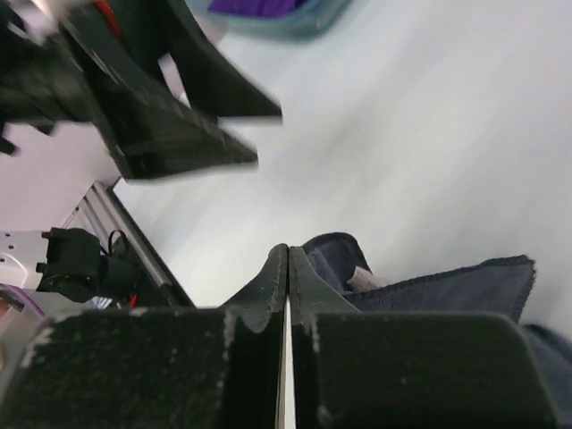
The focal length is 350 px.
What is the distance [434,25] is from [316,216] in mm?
320

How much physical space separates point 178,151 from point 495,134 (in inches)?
13.50

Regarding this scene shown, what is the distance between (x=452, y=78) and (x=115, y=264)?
55.5cm

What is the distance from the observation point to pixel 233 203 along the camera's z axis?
0.543 m

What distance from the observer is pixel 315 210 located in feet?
1.512

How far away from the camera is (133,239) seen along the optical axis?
62.2 centimetres

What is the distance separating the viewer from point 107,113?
0.694 feet

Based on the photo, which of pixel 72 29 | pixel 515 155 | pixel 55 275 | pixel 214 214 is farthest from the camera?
pixel 214 214

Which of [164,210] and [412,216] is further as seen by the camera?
[164,210]

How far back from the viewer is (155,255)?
593 millimetres

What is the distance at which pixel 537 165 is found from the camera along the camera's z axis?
343 millimetres

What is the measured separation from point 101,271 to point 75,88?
1.120 ft

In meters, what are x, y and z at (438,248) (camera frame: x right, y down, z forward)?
(0.164, 0.035, 0.363)

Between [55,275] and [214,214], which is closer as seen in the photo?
[55,275]

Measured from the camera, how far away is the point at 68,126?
674mm

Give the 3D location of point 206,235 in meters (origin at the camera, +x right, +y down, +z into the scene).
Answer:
(-0.125, 0.032, 0.548)

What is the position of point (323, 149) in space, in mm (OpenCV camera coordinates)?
(56, -93, 491)

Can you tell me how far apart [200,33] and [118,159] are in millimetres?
117

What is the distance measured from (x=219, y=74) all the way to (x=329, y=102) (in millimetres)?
287

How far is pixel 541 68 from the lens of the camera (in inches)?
14.89

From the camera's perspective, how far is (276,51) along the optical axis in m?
0.633

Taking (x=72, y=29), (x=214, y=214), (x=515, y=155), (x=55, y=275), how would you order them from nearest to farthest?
1. (x=72, y=29)
2. (x=515, y=155)
3. (x=55, y=275)
4. (x=214, y=214)

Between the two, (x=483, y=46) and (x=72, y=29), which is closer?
(x=72, y=29)
